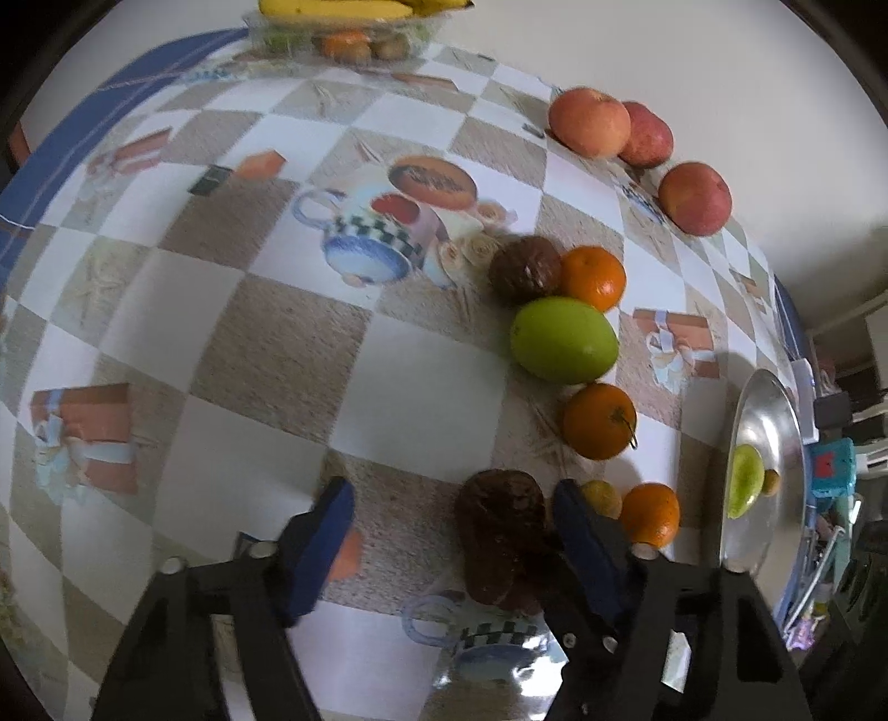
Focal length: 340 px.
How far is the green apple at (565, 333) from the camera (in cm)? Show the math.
Real span ≈ 3.6 cm
Endpoints: (556, 382), (573, 298)
Span in pixels = sqrt((573 - 556)^2 + (382 - 298)^2) = 86 px
Depth = focal length * real span / span in pixels = 340 * 3.6 / 86 = 14.2 cm
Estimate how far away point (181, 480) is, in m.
0.103
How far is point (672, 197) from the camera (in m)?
0.226
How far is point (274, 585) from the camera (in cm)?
6.3
